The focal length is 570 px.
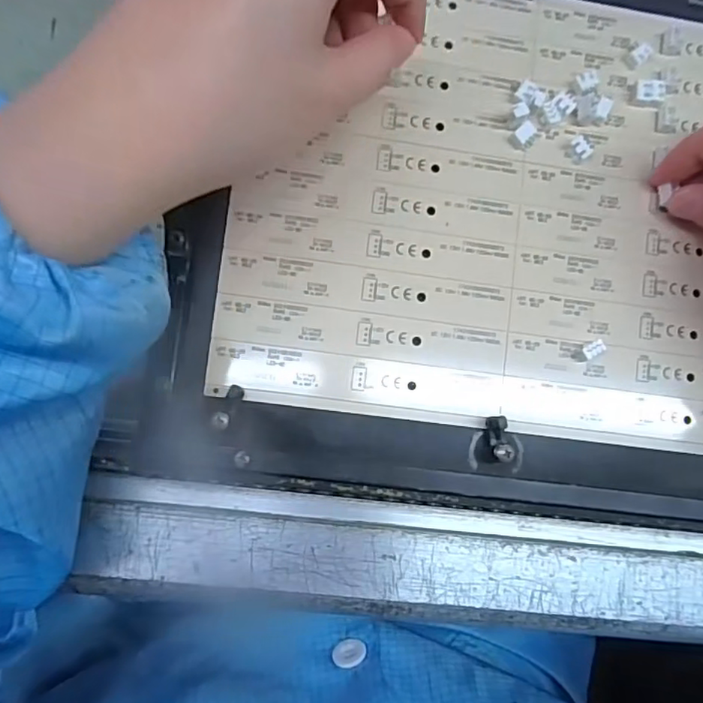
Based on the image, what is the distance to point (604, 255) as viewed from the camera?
0.267 m

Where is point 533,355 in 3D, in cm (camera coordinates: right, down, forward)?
(8.3, 0.2, 25.8)

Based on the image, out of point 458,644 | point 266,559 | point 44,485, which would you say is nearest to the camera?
point 44,485

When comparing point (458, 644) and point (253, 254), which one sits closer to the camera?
point (253, 254)

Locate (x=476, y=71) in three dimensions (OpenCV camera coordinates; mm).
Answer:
(59, -130, 276)

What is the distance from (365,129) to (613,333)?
14.8cm

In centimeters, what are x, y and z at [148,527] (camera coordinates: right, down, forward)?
(-8.1, 7.1, 22.4)

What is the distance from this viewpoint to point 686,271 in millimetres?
268

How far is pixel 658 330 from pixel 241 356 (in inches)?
7.59

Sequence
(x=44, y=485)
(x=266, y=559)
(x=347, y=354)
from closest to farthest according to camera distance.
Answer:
1. (x=44, y=485)
2. (x=266, y=559)
3. (x=347, y=354)

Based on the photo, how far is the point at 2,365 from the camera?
0.156 meters

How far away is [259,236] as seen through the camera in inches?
10.10

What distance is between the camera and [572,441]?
0.253 m

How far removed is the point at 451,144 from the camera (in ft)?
0.886

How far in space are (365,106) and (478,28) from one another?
0.068m

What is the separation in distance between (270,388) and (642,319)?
17.5 cm

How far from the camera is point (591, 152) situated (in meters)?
0.270

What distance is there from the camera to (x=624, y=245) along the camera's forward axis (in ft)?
0.879

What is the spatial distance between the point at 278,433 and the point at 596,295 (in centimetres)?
15.9

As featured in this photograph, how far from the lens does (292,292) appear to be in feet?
0.832

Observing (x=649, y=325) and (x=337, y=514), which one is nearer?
(x=337, y=514)

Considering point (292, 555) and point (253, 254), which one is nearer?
point (292, 555)

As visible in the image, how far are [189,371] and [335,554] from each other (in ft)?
0.327
